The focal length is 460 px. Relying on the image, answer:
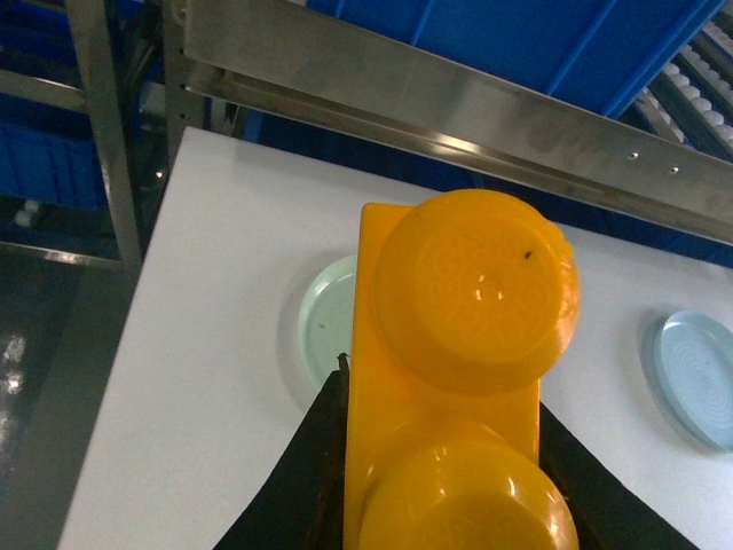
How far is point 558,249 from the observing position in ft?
0.211

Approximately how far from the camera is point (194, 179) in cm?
45.5

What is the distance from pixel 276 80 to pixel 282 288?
0.594ft

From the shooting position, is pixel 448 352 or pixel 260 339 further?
pixel 260 339

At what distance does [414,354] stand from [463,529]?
0.075 ft

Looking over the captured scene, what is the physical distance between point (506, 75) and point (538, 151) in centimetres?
9.0

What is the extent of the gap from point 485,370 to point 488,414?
11 mm

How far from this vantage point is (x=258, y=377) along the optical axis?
38.5cm

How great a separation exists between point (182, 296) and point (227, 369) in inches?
3.00

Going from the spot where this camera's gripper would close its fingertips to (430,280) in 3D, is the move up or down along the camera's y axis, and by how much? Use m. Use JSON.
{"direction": "up", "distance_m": 0.023}

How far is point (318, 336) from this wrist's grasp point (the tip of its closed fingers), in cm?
32.3

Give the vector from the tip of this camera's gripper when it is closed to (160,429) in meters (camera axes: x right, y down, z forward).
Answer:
(-0.171, 0.086, 0.247)

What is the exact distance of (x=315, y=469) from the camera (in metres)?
0.066

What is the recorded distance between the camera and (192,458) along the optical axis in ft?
1.130

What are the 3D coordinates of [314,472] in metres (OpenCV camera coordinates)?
(-0.009, 0.027, 0.065)

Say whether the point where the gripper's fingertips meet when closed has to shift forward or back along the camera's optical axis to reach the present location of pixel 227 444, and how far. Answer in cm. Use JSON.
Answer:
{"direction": "forward", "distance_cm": 25.5}

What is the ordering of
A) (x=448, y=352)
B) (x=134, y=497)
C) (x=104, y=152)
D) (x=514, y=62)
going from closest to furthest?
(x=448, y=352)
(x=134, y=497)
(x=514, y=62)
(x=104, y=152)

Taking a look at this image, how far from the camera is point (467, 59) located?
1.291 feet

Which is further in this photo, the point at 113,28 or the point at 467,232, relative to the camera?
the point at 113,28

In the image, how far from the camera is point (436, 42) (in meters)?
0.382

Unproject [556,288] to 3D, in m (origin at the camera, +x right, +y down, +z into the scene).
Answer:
(0.024, 0.000, 0.062)

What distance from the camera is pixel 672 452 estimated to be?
50.5 cm

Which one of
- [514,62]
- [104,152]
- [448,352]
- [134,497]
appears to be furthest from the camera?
[104,152]

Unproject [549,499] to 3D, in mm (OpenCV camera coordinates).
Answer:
(23, 29, 62)

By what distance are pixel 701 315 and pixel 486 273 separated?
0.685 m

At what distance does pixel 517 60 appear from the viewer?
0.394 metres
